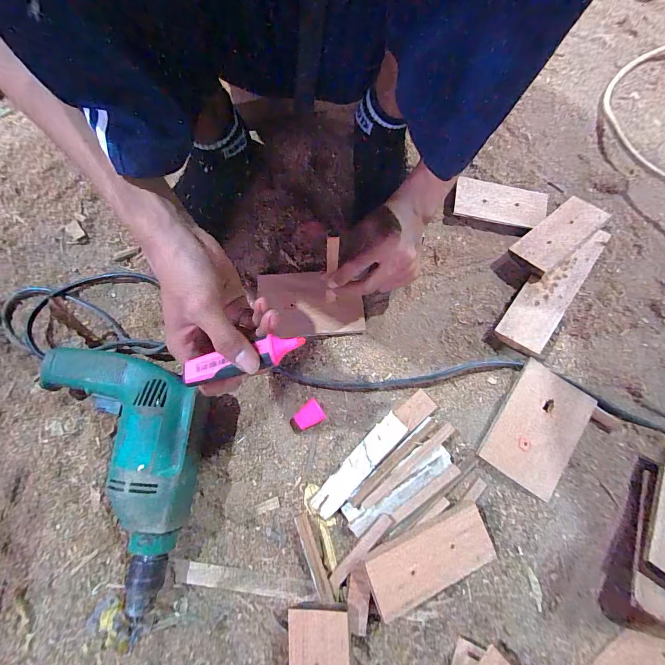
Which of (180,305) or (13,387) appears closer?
(180,305)

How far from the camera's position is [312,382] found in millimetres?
409

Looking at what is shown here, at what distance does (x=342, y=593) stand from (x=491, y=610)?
140 millimetres

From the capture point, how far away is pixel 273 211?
467 millimetres

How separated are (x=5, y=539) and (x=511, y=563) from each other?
1.652 ft

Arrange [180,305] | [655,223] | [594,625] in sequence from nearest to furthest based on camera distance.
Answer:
1. [180,305]
2. [594,625]
3. [655,223]

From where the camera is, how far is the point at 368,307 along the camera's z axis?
0.431m

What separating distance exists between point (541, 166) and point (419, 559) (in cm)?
52.2

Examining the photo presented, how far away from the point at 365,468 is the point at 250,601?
6.54 inches

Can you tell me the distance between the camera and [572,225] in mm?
438

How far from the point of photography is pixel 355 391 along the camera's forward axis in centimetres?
40.4

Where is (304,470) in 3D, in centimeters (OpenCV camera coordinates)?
(-3.0, 15.0, 38.0)

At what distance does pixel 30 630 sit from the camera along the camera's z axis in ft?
1.059

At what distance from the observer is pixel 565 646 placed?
317 millimetres

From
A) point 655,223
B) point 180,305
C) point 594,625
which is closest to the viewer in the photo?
point 180,305

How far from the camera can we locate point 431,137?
0.913 feet

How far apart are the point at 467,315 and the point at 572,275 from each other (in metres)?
0.135

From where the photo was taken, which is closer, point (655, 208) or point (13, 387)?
point (13, 387)

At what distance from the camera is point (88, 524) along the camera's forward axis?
35.2 centimetres

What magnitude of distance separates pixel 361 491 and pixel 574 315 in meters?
0.329

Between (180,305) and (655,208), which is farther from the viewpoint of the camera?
(655,208)

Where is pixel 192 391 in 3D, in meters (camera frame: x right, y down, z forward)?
(-0.142, 0.060, 0.354)

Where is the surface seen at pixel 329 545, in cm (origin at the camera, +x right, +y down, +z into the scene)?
(-0.4, 21.5, 35.2)
